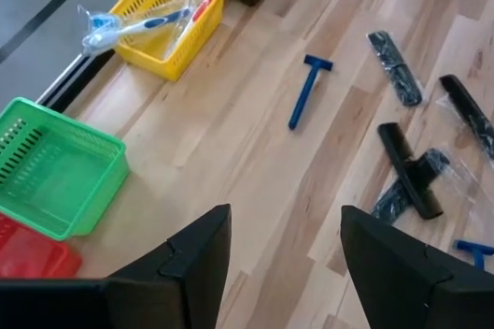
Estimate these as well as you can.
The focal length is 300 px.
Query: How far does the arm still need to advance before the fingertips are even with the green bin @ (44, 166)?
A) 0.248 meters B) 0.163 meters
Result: A
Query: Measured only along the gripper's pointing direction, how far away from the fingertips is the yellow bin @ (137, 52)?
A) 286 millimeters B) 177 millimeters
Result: A
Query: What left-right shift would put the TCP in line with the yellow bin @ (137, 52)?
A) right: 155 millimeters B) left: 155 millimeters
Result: B
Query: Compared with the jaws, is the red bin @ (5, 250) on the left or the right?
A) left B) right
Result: A
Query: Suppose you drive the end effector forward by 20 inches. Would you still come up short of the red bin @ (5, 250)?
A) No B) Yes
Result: A
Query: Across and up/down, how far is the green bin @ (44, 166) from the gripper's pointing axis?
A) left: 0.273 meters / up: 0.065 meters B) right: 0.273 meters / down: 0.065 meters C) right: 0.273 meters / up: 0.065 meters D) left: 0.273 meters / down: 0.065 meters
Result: D
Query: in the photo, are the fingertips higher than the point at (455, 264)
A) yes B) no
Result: A
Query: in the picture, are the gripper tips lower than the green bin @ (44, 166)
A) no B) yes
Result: B
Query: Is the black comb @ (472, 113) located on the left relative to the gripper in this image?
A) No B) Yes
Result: A
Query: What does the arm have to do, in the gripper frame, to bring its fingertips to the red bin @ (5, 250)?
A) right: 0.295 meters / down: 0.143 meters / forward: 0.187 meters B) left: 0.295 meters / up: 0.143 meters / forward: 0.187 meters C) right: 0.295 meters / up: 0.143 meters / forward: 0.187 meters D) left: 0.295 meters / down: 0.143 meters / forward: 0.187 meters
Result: D
